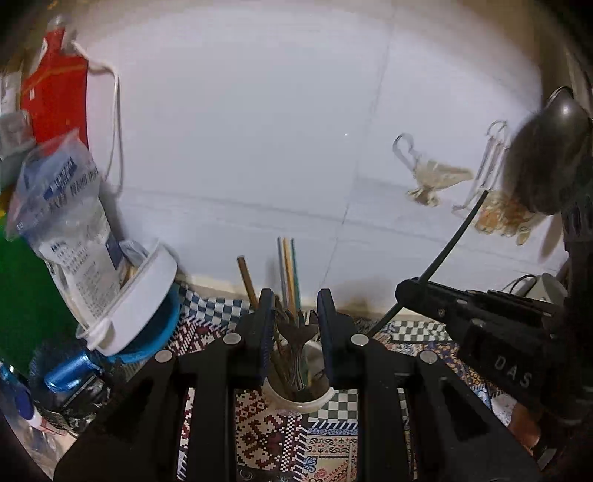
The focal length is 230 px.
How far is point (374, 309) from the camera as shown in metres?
0.388

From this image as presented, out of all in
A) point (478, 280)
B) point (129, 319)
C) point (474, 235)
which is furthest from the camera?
point (478, 280)

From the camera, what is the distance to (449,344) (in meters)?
0.372

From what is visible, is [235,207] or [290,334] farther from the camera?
[235,207]

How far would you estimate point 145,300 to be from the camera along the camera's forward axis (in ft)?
0.656

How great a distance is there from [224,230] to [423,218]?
0.933ft

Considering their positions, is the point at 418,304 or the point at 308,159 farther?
the point at 308,159

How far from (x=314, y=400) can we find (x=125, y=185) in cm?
39.4

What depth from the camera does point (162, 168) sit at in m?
0.262

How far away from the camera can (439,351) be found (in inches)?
13.99

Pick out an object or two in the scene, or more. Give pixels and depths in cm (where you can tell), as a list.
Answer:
- white utensil cup (297, 406): 19.3 cm
- patterned desk cloth (267, 438)

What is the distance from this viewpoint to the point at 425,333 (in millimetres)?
382

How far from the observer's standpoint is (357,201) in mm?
278

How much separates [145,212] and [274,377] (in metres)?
0.306

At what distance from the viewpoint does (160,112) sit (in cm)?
21.6

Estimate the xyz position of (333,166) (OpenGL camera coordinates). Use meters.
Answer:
(0.043, 0.085, -0.254)

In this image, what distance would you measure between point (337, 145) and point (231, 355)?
0.765 feet

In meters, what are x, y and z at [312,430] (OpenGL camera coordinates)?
(0.022, -0.266, -0.233)
